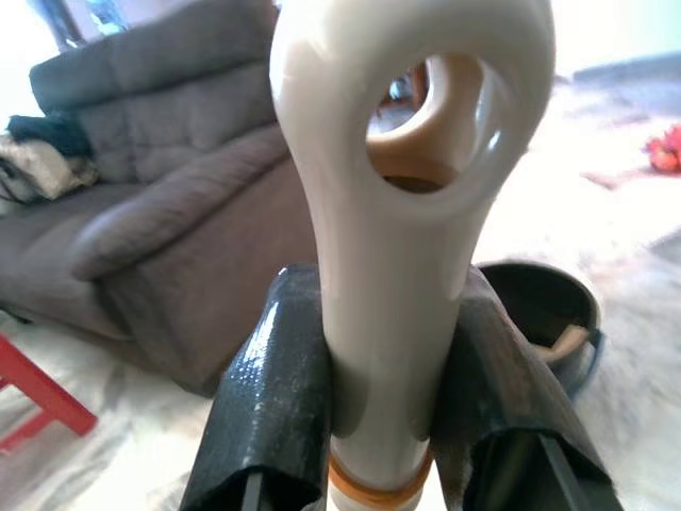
What's the z-distance of pixel (620, 336) from the camera in m?
0.995

Let me know the depth of pixel (129, 427). (Unit: m)
1.161

camera to pixel (173, 300) distance pls
(Unit: m)
0.941

the depth at pixel (550, 274) in m?
0.839

Is pixel (613, 398) nearer the camera than pixel (347, 467), or is it the reverse?
pixel (347, 467)

What depth would a depth sensor at the camera report for pixel (658, 153) in m?
1.569

